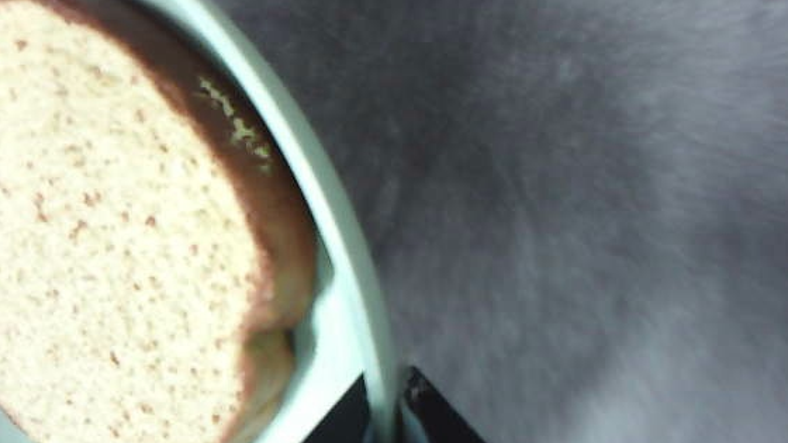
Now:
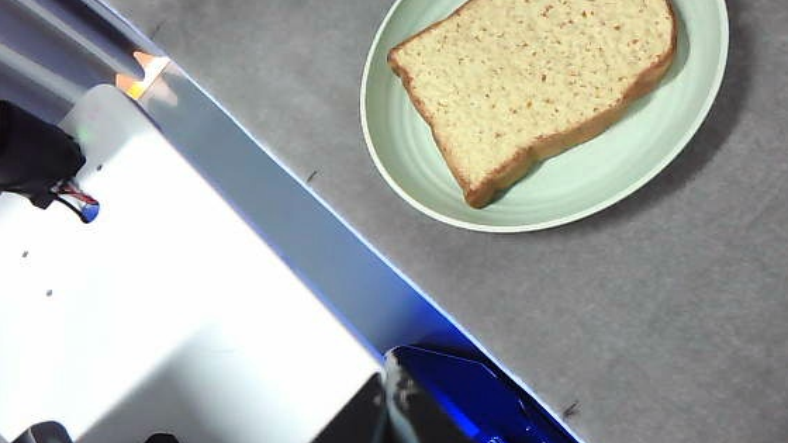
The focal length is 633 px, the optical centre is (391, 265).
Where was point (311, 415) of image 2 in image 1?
out of view
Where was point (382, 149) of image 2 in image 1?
hidden
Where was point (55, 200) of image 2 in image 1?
out of view
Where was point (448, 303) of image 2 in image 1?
out of view
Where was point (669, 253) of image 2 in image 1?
out of view
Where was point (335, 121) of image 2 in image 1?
hidden
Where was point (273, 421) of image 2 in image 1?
out of view
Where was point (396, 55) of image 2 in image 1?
hidden
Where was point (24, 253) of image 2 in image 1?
out of view
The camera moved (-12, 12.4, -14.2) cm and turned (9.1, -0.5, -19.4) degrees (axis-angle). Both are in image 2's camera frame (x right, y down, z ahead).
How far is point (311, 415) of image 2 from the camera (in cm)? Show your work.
Match in image 1: out of view, so can't triangulate
Depth by eye ≈ 36.9 cm
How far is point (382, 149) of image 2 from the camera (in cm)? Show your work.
Match in image 1: hidden, so can't triangulate
Depth by eye ≈ 37.4 cm
